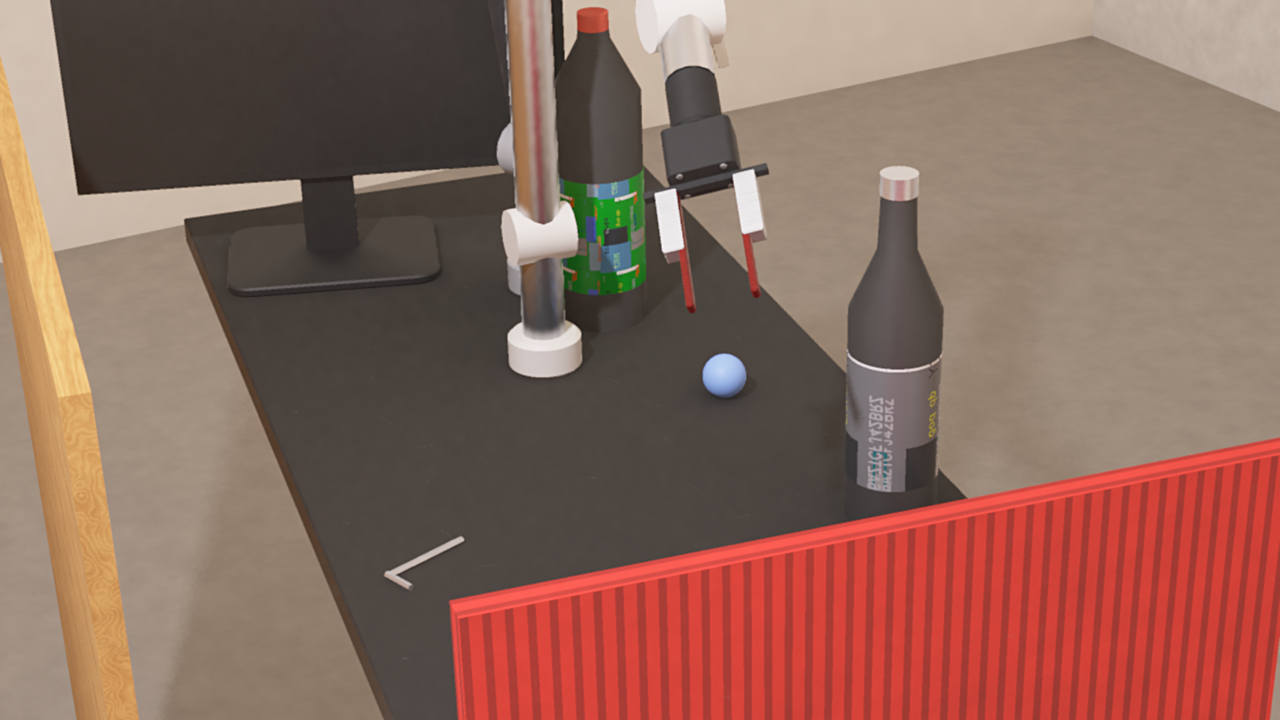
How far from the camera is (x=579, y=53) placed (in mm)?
2106

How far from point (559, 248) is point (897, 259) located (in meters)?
0.417

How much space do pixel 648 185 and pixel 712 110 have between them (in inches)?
32.95

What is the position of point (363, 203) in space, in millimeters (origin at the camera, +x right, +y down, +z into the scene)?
(-310, -176, 2523)

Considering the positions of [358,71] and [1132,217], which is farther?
[1132,217]

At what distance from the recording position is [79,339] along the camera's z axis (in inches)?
174.95

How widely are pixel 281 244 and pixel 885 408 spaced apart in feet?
2.802

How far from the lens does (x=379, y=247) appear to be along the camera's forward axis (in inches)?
93.75

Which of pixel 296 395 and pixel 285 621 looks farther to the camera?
pixel 285 621

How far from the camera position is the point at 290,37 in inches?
89.24

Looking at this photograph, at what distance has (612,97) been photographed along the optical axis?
210.3cm

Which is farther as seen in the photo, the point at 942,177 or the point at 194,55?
the point at 942,177

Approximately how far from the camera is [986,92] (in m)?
5.632

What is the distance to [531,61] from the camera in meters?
1.988

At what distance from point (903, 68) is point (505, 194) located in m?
3.380

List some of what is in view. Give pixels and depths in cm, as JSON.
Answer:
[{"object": "monitor", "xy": [287, 116], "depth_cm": 230.2}, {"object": "ball", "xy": [724, 375], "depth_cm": 204.2}]

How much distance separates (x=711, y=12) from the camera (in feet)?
5.815

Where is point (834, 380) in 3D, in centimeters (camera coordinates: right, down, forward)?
(18.1, 1.9, 209.3)
